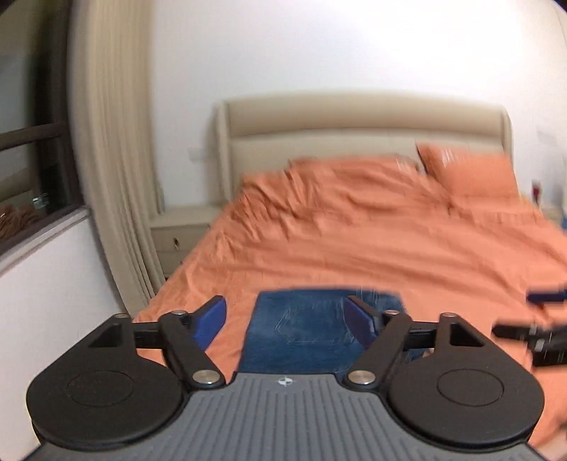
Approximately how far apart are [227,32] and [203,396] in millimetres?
1795

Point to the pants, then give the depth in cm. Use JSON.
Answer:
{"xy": [304, 330], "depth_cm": 47.8}

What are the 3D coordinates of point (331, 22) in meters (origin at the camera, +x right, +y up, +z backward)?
(0.286, 1.292, -1.178)

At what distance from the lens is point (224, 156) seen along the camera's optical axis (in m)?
1.440

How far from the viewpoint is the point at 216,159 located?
1.574 metres

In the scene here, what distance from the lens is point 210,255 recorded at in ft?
2.727

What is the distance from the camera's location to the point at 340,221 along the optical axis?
1.001 metres

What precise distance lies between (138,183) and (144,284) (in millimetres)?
556

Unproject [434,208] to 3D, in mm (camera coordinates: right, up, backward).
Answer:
(674, 131, -1040)

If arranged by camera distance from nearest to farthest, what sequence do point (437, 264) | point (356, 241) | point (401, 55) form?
point (437, 264)
point (356, 241)
point (401, 55)

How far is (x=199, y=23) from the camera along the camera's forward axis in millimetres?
1220

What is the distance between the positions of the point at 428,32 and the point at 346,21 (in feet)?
1.820

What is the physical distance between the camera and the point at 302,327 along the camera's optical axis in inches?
19.03

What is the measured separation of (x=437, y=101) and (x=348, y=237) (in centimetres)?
111.1

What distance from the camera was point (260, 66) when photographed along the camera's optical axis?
1328 mm

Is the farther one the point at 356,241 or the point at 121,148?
the point at 121,148

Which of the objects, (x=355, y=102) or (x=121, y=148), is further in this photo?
(x=355, y=102)

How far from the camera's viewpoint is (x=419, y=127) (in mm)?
1298
